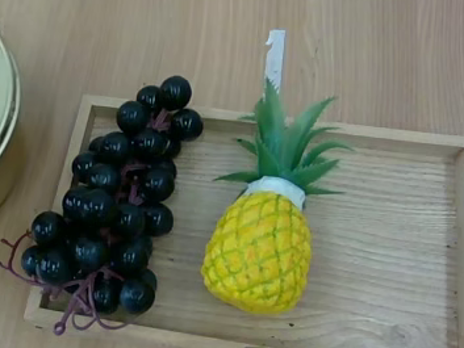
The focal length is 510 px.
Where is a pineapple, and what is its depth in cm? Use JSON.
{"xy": [255, 265], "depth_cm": 26.1}
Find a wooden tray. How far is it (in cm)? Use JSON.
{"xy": [391, 311], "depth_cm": 30.3}
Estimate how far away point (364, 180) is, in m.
0.33
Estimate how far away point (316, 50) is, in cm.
38.0
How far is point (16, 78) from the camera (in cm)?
30.9
